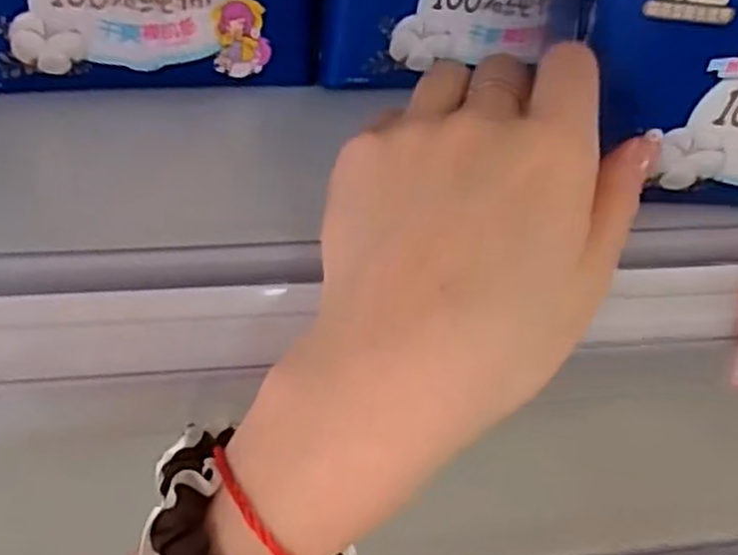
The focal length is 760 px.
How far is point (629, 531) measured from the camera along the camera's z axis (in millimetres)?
447

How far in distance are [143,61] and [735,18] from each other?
0.679 feet

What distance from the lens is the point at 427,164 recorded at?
197mm

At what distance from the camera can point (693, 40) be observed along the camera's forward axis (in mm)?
234

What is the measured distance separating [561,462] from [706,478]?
0.080 meters

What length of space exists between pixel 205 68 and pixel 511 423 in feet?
0.960

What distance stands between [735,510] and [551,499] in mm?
100

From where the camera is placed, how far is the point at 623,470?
1.495 ft

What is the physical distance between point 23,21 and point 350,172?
0.513 feet

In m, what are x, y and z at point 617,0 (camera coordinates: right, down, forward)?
(0.073, -0.081, 0.231)

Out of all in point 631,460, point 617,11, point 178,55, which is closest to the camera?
point 617,11

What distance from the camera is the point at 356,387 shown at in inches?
7.10

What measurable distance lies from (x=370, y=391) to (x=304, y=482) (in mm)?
27

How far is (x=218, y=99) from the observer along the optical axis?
0.316m

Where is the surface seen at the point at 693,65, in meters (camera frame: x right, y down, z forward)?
(0.098, -0.064, 0.238)

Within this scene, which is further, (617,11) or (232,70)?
(232,70)

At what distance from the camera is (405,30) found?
1.022 ft

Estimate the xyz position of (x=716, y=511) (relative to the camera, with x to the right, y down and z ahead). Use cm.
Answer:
(19.4, 13.2, 43.0)

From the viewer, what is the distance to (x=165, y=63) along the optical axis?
301mm

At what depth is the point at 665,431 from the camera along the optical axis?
0.453 m

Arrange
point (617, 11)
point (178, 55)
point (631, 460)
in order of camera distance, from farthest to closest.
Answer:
point (631, 460) → point (178, 55) → point (617, 11)
